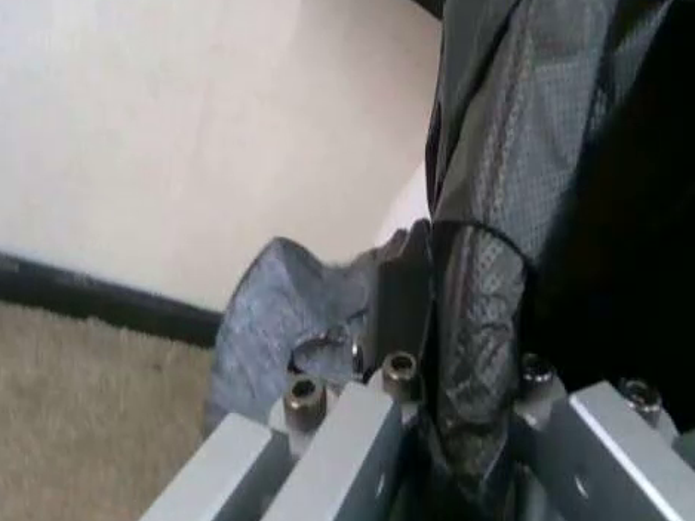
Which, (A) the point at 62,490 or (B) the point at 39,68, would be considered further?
(A) the point at 62,490

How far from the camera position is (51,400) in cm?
51.5

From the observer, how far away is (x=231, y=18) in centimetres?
38.0

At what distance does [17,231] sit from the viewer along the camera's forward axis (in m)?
0.498

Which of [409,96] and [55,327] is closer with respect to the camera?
[409,96]

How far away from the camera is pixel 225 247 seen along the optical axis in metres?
0.520

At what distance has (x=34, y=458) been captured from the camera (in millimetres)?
484

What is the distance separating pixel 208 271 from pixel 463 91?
0.472 meters

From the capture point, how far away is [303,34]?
1.271ft

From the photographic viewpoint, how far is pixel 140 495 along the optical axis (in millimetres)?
502

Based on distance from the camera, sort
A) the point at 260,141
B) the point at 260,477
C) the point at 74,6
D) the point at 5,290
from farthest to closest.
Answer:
the point at 5,290 > the point at 260,141 > the point at 74,6 > the point at 260,477

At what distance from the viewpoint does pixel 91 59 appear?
399 mm

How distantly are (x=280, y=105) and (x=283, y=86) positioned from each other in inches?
0.58

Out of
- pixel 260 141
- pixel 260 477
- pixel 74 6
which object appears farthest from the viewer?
pixel 260 141

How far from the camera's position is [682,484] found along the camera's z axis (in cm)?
6.3

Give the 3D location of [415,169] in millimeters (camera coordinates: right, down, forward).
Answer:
(68, -67, 468)

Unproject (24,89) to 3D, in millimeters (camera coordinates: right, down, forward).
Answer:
(-258, -104, 412)

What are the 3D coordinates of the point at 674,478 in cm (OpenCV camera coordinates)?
(4.7, 2.4, 6.4)

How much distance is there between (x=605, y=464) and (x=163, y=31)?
39.5 centimetres

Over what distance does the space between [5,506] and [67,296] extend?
159 mm

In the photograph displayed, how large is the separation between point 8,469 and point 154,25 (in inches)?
13.14

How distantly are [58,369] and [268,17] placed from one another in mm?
362

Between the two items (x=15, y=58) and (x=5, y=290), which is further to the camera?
(x=5, y=290)
